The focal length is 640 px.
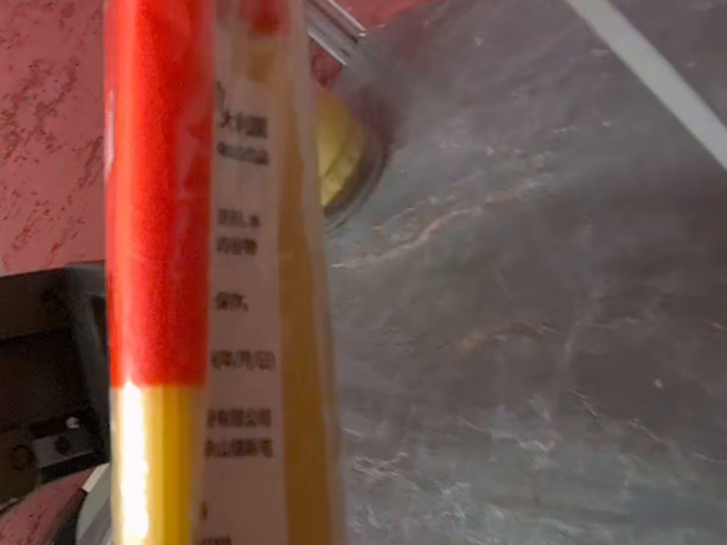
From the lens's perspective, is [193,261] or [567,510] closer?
[193,261]

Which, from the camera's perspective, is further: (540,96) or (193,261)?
(540,96)

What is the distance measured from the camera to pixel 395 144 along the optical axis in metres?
0.622

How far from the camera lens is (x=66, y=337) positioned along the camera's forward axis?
20.7 cm

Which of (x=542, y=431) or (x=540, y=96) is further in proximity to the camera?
(x=540, y=96)

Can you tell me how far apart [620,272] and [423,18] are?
1.407 feet

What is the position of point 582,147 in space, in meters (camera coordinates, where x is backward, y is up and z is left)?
(-0.443, 0.069, -0.117)

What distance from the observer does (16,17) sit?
0.653m

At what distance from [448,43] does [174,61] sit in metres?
0.609

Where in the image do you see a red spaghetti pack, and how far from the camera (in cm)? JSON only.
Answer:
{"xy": [156, 111], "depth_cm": 7.3}

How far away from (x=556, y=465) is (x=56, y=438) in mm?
228

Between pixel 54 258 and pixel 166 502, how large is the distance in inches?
27.56

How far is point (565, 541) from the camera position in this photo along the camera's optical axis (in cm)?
31.2

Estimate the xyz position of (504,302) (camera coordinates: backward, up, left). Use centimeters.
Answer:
(-41.6, -1.6, -7.1)

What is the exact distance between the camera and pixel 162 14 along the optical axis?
74 mm

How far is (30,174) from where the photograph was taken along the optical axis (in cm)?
66.7

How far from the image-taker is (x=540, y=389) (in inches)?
14.37

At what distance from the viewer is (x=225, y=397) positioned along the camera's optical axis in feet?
0.283
